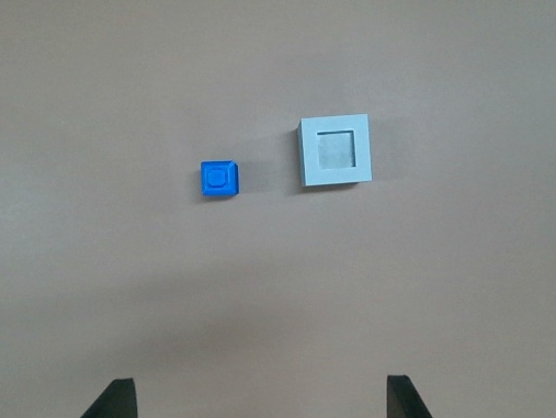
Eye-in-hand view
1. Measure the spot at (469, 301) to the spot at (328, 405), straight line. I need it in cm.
~28.4 cm
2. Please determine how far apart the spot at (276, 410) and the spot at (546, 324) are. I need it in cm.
Best guess: 46.3 cm.
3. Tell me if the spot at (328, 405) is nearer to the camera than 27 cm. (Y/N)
N
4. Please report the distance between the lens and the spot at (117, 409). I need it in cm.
Somewhere near 12.7 cm.
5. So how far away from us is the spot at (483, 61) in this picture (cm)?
Around 65.1 cm.
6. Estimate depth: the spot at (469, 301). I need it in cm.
Roughly 66.2 cm from the viewpoint.
